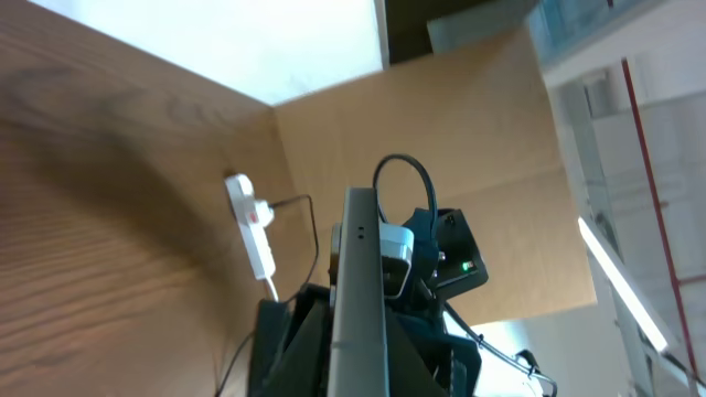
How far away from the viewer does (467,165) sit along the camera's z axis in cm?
103.5

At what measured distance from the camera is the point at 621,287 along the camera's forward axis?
286.0 centimetres

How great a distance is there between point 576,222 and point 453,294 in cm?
89.4

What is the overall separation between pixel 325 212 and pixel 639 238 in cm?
300.3

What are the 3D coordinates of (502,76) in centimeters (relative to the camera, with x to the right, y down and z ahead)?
(40.6, -34.0, 99.1)

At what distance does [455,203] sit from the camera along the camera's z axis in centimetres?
105.4

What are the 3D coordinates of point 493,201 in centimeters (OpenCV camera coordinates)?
(39.8, 0.7, 103.6)

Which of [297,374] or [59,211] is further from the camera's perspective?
[59,211]

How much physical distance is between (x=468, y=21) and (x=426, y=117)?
0.288 m

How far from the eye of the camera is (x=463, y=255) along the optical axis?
0.932ft

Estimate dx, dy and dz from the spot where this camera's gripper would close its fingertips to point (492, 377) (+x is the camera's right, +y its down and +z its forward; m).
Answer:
(0.150, 0.163, 0.295)

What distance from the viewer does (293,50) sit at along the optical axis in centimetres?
72.4

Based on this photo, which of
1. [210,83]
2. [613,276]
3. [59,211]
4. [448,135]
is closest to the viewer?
[59,211]

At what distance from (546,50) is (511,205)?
291.8 cm

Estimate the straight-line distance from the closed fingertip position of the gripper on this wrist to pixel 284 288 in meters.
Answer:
0.769

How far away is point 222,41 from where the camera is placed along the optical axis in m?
0.590

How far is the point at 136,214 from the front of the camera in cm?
43.8

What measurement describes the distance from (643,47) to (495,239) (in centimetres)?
243.7

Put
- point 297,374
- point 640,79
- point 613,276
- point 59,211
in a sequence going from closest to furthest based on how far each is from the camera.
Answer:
1. point 297,374
2. point 59,211
3. point 640,79
4. point 613,276

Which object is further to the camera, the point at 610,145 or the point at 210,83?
the point at 610,145

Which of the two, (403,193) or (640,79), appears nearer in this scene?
(403,193)

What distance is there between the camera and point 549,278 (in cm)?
104.0

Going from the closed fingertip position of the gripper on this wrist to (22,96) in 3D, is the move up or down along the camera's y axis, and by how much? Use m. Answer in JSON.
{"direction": "up", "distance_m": 0.131}

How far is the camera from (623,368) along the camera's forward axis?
11.001 feet

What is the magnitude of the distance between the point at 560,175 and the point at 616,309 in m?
3.134

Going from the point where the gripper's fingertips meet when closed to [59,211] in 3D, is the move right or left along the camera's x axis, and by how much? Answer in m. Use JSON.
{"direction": "left", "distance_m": 0.286}

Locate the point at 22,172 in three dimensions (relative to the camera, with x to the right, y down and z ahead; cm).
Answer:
(-30.0, -2.4, 31.8)
